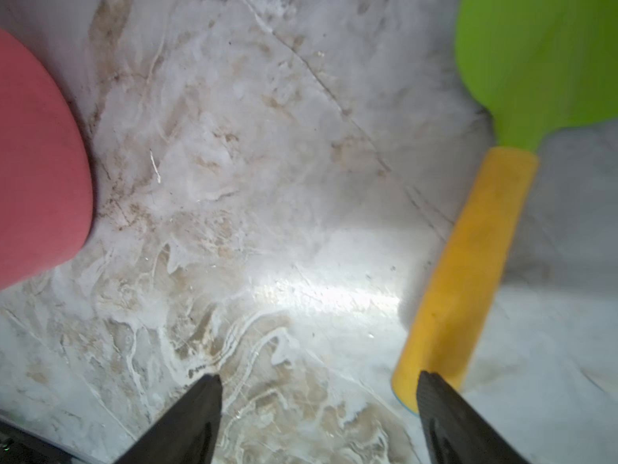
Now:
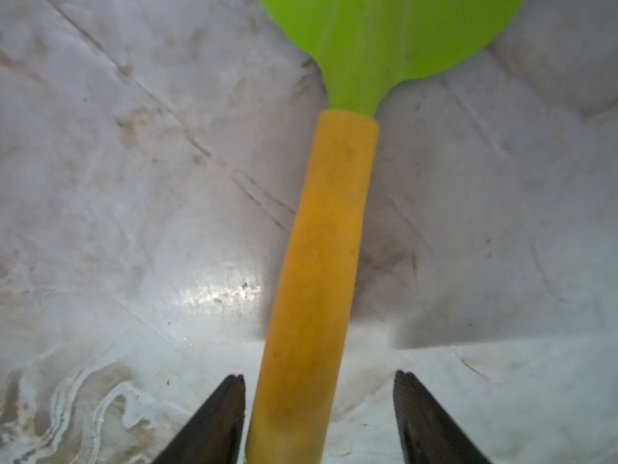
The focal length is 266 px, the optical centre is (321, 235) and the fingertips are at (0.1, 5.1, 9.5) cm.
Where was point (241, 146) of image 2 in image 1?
[415, 166]
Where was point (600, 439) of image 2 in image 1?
out of view
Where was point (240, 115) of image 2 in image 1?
[420, 144]
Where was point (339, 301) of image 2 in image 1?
[490, 284]
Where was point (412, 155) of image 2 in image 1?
[559, 184]
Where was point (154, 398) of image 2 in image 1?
[299, 345]
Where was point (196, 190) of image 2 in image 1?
[373, 194]
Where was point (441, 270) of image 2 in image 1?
[571, 281]
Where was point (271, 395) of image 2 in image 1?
[427, 343]
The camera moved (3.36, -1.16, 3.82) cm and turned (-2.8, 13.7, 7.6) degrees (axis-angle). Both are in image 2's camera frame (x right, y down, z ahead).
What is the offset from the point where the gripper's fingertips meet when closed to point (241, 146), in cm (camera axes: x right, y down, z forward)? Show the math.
Match in image 1: (415, 166)
Lens distortion: small
With the camera's turn undone = (415, 166) rotated by (2.8, -13.7, -7.6) degrees = (339, 148)
Disparity in x = 339 − 241 = 98 px
Pixels from centre = 339 − 321 = 18 px
Depth = (focal length × move right − pixels from centre × move ahead) / disparity = (266 × 3.36 − 18 × 3.82) / 98 = (893.76 − 68.76) / 98 = 825 / 98 = 8.4 cm
Right of the camera ≈ -2.5 cm
Down from the camera ≈ -2.6 cm
From the fingertips = (right, down, depth) − fingertips = (-2.5, -2.6, 8.4) − (0.1, 5.1, 9.5) = (-2.6, -7.7, -1.1) cm
Is that point where the fingertips would close? no
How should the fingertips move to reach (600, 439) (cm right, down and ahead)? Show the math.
Match in image 1: out of view, so can't triangulate
Depth ≈ 11.8 cm
Right of the camera ≈ 12.4 cm
Down from the camera ≈ 8.4 cm
From the fingertips = (right, down, depth) − fingertips = (12.4, 8.4, 11.8) − (0.1, 5.1, 9.5) = (12.3, 3.3, 2.3) cm
Is that point where the fingertips would close? no
